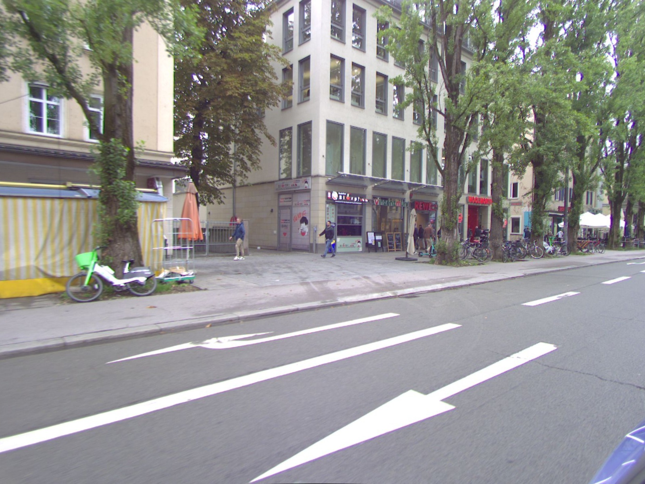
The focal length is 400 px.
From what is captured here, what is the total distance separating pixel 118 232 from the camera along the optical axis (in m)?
8.92

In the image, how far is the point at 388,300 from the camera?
9224mm

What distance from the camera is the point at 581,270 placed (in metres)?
16.7

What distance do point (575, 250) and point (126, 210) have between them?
98.9ft

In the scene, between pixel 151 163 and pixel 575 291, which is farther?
pixel 151 163

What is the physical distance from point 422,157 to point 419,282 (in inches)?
715

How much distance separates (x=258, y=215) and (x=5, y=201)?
18779 mm

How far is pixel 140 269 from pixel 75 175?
7.70 meters

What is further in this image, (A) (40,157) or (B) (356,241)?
(B) (356,241)

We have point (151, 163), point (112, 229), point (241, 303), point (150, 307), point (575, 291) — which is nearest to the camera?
point (150, 307)

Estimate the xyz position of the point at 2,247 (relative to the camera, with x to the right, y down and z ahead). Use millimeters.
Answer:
(-6434, 99, 7981)

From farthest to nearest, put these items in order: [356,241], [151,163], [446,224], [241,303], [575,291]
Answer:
[356,241], [446,224], [151,163], [575,291], [241,303]

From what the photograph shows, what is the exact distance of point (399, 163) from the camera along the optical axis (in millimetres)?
28355

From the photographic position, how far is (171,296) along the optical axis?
8511 millimetres

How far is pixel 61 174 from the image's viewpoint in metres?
14.0

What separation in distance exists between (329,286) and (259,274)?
286 centimetres

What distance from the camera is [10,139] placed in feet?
43.1

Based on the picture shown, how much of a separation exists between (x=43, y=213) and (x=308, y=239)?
15171 millimetres

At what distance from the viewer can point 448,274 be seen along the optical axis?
45.6 ft

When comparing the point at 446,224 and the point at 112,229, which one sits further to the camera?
the point at 446,224

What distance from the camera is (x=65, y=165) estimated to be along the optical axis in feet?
42.5

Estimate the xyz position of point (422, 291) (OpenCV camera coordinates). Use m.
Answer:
(2.67, 1.26, 10.75)

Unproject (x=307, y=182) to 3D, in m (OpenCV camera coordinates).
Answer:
(-0.84, -3.24, 22.51)
